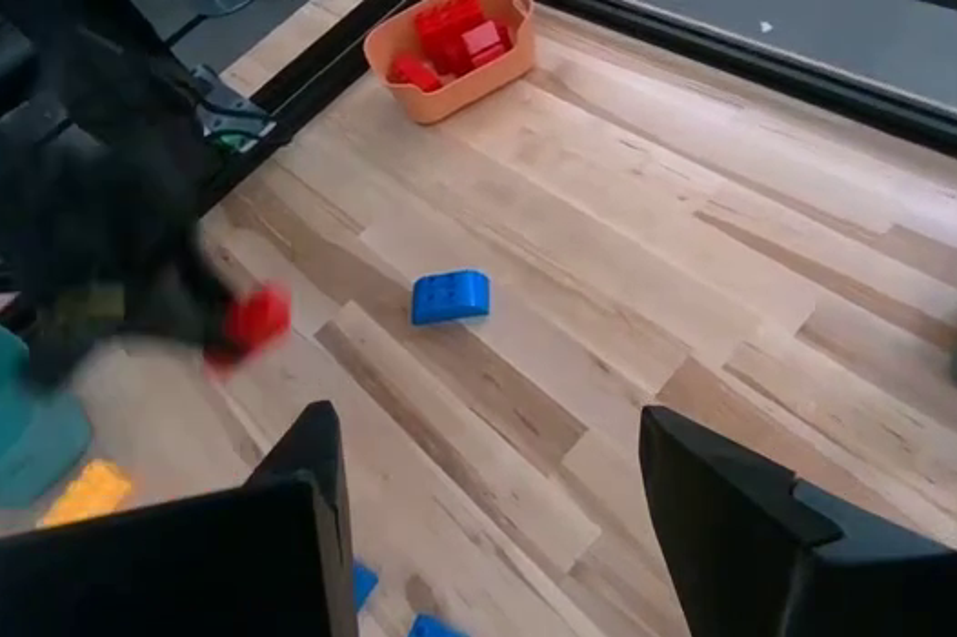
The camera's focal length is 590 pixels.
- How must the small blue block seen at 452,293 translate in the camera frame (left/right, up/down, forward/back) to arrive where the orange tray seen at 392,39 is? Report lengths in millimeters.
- 71 millimeters to the left, then 258 millimeters up, then 123 millimeters forward
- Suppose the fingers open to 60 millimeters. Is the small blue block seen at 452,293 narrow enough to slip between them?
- yes
